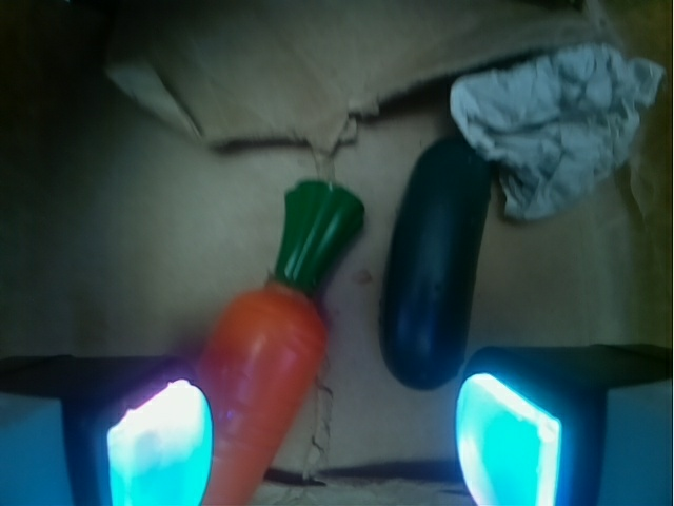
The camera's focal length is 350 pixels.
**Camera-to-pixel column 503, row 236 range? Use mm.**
111

